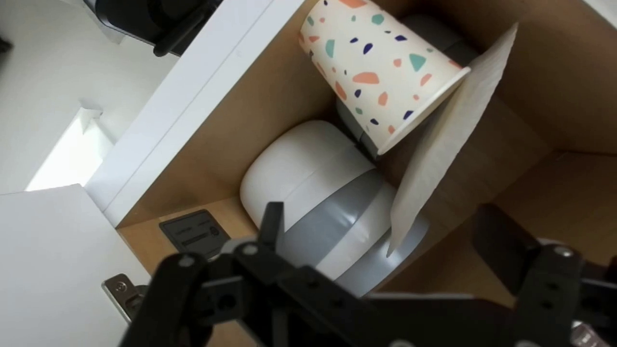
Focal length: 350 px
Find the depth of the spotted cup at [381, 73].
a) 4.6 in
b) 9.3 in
b
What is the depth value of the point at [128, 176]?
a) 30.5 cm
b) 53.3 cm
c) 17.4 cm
a
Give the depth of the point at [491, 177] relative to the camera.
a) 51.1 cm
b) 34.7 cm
a
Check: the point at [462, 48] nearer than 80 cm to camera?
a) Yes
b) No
a
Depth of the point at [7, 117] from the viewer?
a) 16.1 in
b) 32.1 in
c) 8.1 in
b
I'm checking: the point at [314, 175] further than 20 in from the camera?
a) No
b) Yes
a
